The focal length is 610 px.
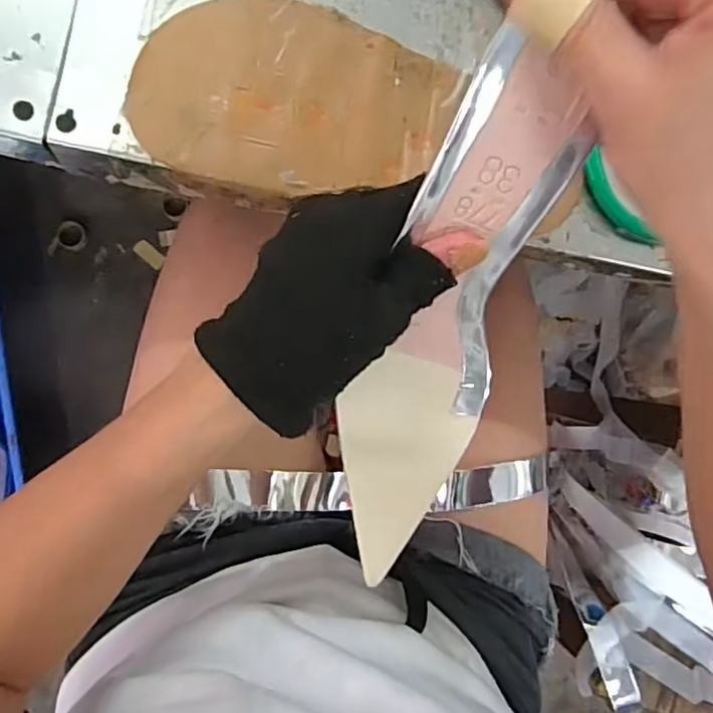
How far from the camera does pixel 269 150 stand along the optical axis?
13.16 inches

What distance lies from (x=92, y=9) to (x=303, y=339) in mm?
236

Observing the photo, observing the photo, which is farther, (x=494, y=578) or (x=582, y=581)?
(x=582, y=581)

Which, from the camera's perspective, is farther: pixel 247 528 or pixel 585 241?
pixel 247 528

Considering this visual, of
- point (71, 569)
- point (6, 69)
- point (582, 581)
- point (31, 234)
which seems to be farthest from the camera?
point (31, 234)

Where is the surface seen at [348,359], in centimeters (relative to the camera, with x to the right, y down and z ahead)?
(-0.3, 0.1, 25.3)

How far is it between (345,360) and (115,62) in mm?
219

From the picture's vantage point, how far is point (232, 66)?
0.335 metres

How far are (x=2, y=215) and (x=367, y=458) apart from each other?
0.965 m

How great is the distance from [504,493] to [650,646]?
277 mm

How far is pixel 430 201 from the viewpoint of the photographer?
0.781ft

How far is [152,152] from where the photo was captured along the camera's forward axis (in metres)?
0.330

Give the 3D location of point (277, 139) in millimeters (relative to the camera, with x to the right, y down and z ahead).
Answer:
(-43, -119, 335)

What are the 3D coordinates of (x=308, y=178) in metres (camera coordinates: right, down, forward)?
(-0.026, -0.098, 0.336)

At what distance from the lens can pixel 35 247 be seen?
1.017 meters

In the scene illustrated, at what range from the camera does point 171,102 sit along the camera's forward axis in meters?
0.333

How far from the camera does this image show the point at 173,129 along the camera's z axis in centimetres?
33.1

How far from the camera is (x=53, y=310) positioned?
101.1cm

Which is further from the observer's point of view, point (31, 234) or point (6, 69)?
point (31, 234)

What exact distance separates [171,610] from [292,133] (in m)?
0.294

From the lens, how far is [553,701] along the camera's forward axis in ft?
3.751

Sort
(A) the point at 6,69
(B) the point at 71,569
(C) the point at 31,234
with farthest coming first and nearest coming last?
(C) the point at 31,234 > (A) the point at 6,69 > (B) the point at 71,569

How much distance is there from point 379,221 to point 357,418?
9.5 centimetres
